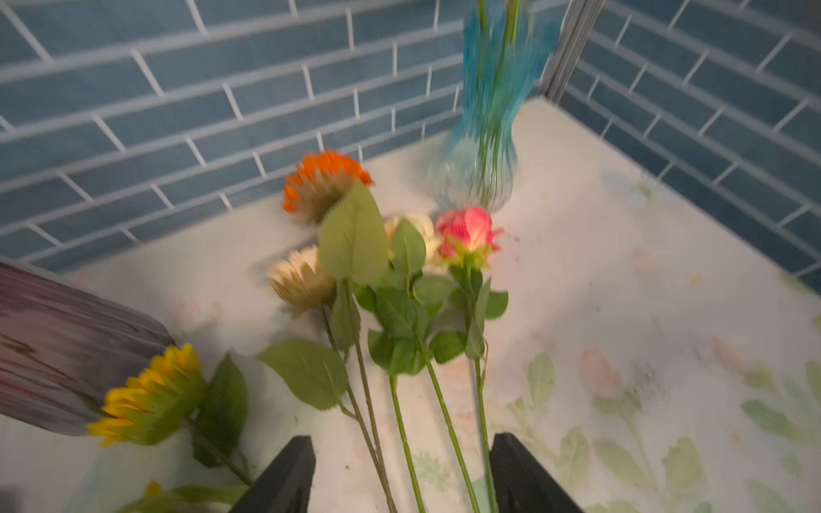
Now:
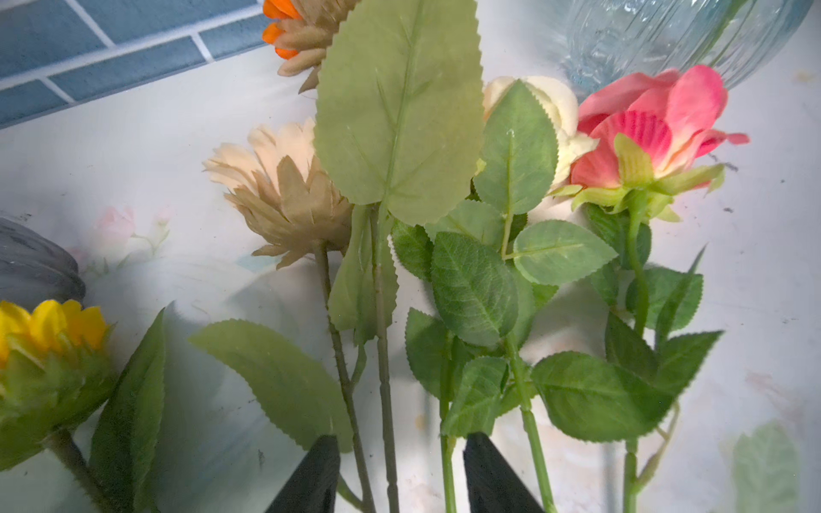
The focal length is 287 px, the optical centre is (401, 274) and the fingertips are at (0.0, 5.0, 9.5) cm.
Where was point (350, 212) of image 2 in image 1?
[335, 283]
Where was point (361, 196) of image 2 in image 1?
[339, 275]
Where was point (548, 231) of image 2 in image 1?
[427, 279]
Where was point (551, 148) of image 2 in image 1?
[422, 244]
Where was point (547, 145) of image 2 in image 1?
[420, 243]
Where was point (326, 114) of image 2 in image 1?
[322, 245]
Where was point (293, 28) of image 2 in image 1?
[302, 205]
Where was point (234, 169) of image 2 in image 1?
[282, 271]
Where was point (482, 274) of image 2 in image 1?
[400, 304]
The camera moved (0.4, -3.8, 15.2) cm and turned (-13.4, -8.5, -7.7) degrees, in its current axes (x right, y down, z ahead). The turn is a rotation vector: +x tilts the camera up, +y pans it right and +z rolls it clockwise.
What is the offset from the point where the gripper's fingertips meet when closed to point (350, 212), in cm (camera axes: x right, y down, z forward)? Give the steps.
Match in image 1: (335, 283)
Lens distortion: small
Without the rotation = (335, 283) rotated by (13.4, 8.5, 7.7) degrees = (382, 210)
Parallax in x = 382 − 350 = 32 px
Pixels from centre = 382 − 401 = -19 px
Depth = (focal length × move right − pixels from centre × move ahead) / parallax = (287 × 0.4 − (-19) × 15.2) / 32 = (114.8 − (-288.8)) / 32 = 403.6 / 32 = 12.6 cm
Right of the camera = (x − centre x) × depth / focal length = (350 − 401) × 12.6 / 287 = -2.2 cm
Down from the camera = (y − centre y) × depth / focal length = (212 − 274) × 12.6 / 287 = -2.7 cm
From the fingertips = (right, down, depth) − fingertips = (-2.2, -2.7, 12.6) − (0.0, 5.0, 9.5) = (-2.2, -7.7, 3.1) cm
Would closing now pinch that exact spot? no
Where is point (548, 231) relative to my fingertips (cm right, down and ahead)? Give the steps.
Match in image 1: (427, 279)
Lens distortion: small
Without the rotation = (427, 279) rotated by (13.4, 8.5, 7.7) degrees = (476, 217)
Parallax in x = 476 − 548 = -72 px
Pixels from centre = 476 − 401 = 75 px
Depth = (focal length × move right − pixels from centre × move ahead) / parallax = (287 × 0.4 − 75 × 15.2) / (-72) = (114.8 − 1140) / (-72) = -1025.2 / (-72) = 14.2 cm
Right of the camera = (x − centre x) × depth / focal length = (548 − 401) × 14.2 / 287 = 7.3 cm
Down from the camera = (y − centre y) × depth / focal length = (231 − 274) × 14.2 / 287 = -2.1 cm
From the fingertips = (right, down, depth) − fingertips = (7.3, -2.1, 14.2) − (0.0, 5.0, 9.5) = (7.3, -7.1, 4.7) cm
Would closing now pinch that exact spot? no
